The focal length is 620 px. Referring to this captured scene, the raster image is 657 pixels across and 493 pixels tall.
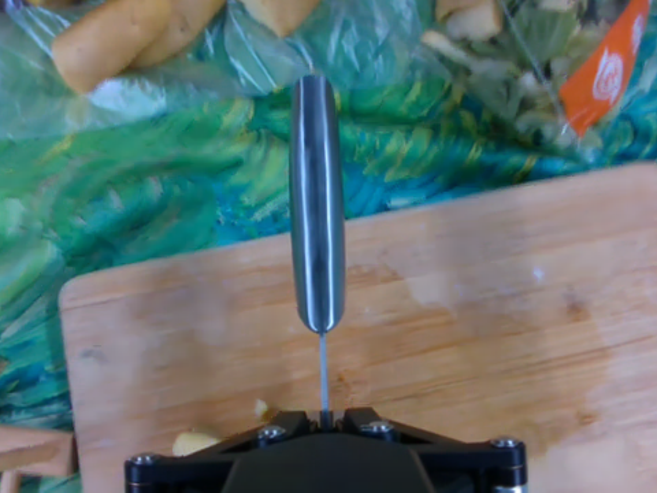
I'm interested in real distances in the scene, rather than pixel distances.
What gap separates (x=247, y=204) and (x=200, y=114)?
0.06 meters

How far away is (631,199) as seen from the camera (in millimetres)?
330

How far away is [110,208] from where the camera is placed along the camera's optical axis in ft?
1.13

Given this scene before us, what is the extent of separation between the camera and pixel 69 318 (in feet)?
1.07

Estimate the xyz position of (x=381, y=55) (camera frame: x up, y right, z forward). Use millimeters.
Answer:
(110, 31, 360)

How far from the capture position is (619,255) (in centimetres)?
32.5

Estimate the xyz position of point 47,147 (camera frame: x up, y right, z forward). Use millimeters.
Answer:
(56, -160, 354)

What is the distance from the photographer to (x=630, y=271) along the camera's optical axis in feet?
1.06

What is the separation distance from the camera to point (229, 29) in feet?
1.19

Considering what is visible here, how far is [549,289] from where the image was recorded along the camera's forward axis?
1.060 ft

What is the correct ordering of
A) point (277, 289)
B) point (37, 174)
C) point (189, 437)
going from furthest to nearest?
point (37, 174) → point (277, 289) → point (189, 437)

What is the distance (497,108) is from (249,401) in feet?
0.66

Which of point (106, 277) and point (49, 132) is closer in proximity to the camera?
point (106, 277)

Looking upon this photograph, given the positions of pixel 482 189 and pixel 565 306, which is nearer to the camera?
pixel 565 306

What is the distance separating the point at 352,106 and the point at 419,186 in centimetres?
6.1

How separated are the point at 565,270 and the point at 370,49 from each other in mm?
165

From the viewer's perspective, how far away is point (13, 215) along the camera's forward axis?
34.5 centimetres

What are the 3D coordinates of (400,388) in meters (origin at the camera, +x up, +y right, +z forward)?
(-0.072, 0.037, 0.314)

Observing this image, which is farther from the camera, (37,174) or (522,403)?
(37,174)

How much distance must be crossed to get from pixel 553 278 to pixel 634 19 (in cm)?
13.5

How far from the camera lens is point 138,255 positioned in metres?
0.34

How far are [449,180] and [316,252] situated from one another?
0.20 metres

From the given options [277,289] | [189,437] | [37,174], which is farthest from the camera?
[37,174]
